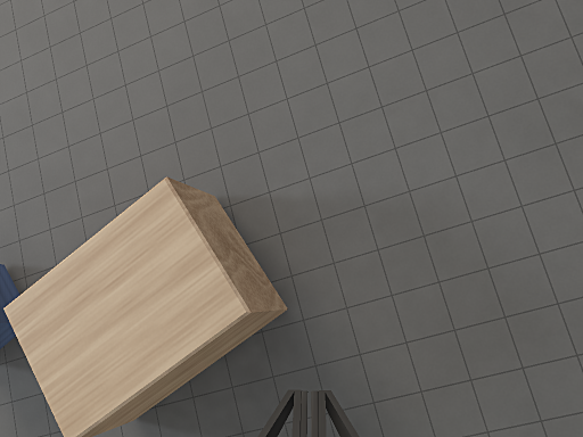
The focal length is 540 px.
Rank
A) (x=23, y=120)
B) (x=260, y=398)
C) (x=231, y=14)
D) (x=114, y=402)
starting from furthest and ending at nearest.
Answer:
(x=23, y=120) > (x=231, y=14) > (x=260, y=398) > (x=114, y=402)

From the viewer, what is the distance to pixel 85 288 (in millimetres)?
161

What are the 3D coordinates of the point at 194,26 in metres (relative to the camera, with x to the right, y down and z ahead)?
(-0.037, -0.073, 0.204)

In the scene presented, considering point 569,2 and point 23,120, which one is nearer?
point 569,2

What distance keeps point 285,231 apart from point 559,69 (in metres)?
0.099

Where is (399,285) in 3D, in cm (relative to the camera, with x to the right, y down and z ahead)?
(3.4, 2.1, 16.9)

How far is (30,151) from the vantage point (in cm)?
21.9

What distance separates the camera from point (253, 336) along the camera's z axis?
0.594ft

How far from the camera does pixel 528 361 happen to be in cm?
15.6

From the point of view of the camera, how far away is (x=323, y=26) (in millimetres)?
189

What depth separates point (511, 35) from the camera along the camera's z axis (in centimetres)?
16.9

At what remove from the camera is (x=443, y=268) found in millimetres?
166

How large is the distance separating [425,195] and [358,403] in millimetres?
69

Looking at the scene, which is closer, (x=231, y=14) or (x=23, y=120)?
(x=231, y=14)

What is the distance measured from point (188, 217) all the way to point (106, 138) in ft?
0.248

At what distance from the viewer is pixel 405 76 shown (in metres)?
0.178

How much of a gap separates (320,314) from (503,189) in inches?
2.73

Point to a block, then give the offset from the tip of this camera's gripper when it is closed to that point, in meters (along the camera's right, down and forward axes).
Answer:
[141,308], offset (-0.047, -0.015, 0.030)
